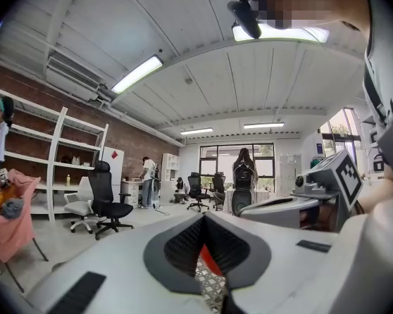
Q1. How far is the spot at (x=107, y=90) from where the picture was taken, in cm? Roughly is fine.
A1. around 168 centimetres

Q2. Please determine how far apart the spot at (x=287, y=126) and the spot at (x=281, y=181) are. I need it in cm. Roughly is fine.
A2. around 184 centimetres

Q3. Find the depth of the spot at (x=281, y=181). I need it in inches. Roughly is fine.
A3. around 115 inches

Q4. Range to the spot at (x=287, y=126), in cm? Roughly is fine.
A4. around 273 centimetres

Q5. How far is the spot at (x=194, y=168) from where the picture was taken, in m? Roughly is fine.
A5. around 4.33 metres

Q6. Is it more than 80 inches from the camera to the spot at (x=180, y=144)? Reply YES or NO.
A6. YES

